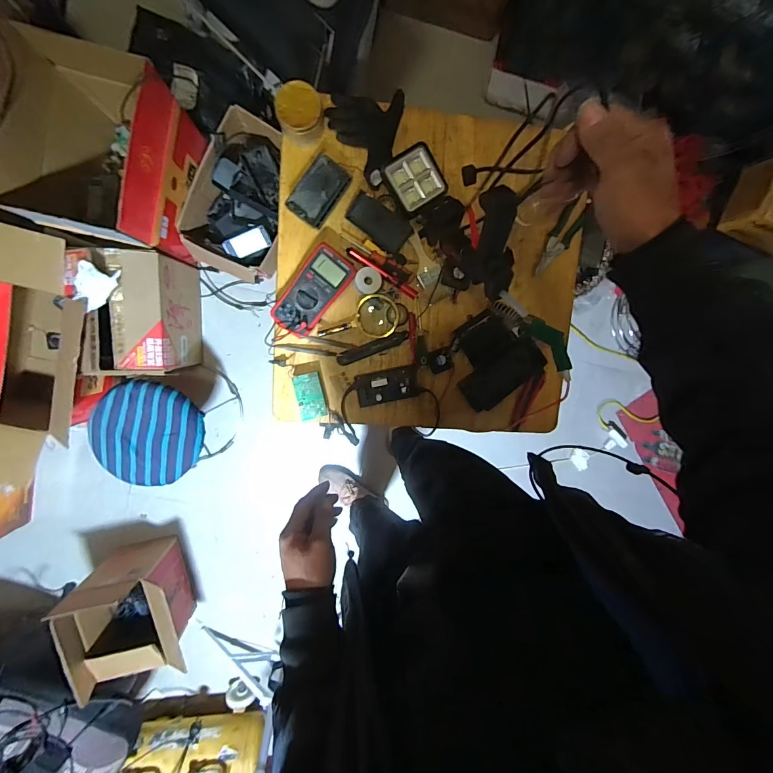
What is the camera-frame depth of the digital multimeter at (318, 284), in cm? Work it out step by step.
Edge pixels: (341, 255), (284, 329)
Actual span across the view ~ 19.1 cm
Apparent span = sqrt((341 - 284)**2 + (329 - 255)**2) = 93 px
Focal length ~ 370 px
Depth = focal length * actual span / apparent span = 370 * 19.1 / 93 = 76.0 cm
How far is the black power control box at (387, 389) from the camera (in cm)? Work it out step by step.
Edge pixels: (355, 392), (417, 379)
Actual span across the view ~ 13.7 cm
Apparent span = sqrt((417 - 355)**2 + (392 - 379)**2) = 63 px
Depth = focal length * actual span / apparent span = 370 * 13.7 / 63 = 80.5 cm
